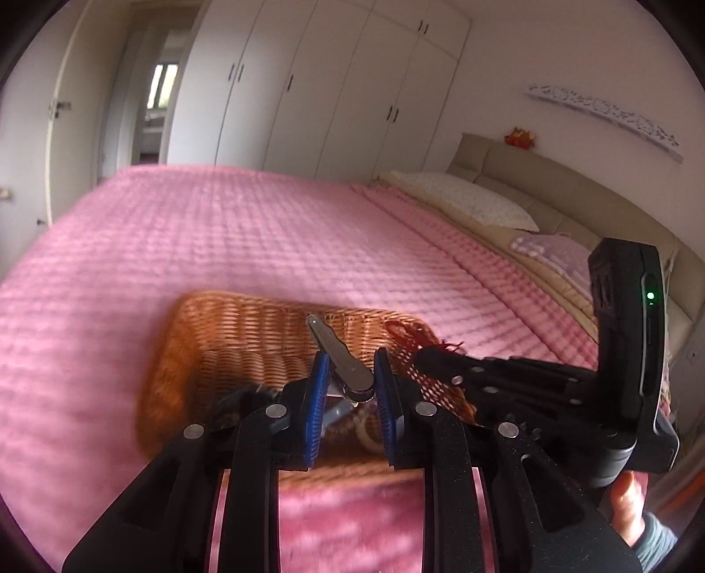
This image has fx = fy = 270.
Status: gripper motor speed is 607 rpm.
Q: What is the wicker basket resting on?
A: The wicker basket is on the pink bedspread.
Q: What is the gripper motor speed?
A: The gripper motor speed is 607 rpm.
Q: What is the direct line distance between the point at pixel [338, 352] and pixel [287, 67] in cm?
A: Roughly 201.7 cm
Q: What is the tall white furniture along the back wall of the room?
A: A wardrobe
Q: which of pixel [233, 113] and the point at pixel [338, 352] does the camera see from farther away
A: Pixel [233, 113]
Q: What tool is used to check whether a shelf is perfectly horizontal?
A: A spirit level
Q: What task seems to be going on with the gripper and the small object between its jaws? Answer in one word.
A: Grasping
